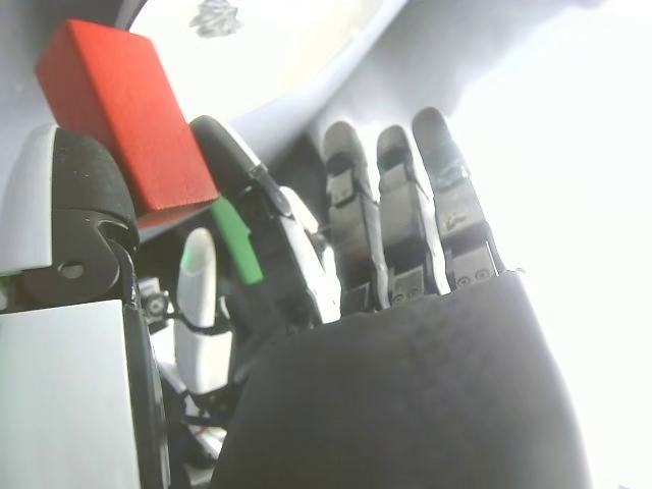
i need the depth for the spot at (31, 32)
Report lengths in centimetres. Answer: 14.0
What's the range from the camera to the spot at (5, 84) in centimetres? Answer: 15.6
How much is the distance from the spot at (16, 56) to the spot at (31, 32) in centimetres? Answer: 1.6
